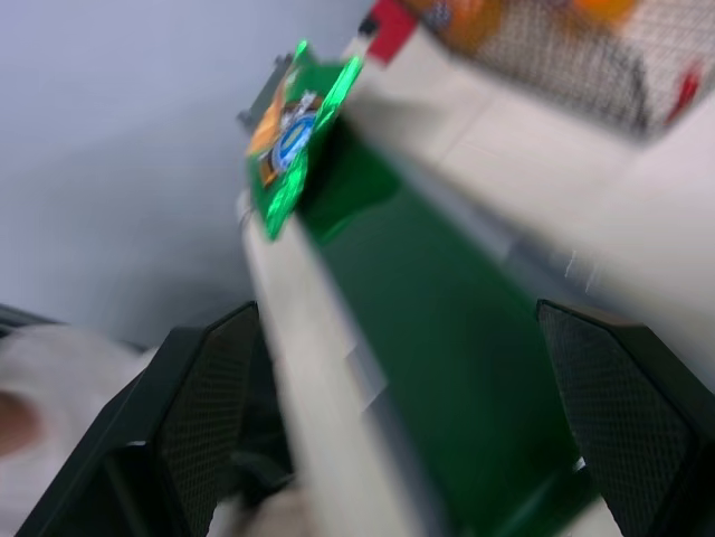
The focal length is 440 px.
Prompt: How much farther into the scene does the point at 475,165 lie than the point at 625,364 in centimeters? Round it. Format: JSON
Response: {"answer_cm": 26}

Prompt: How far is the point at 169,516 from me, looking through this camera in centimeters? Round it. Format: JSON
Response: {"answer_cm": 6}

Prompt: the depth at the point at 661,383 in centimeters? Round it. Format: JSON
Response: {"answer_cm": 6}

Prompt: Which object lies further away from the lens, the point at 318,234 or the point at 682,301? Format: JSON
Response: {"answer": "point at 318,234"}

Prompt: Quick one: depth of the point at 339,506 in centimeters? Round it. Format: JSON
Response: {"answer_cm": 28}

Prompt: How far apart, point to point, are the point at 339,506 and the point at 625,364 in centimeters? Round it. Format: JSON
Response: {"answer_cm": 26}

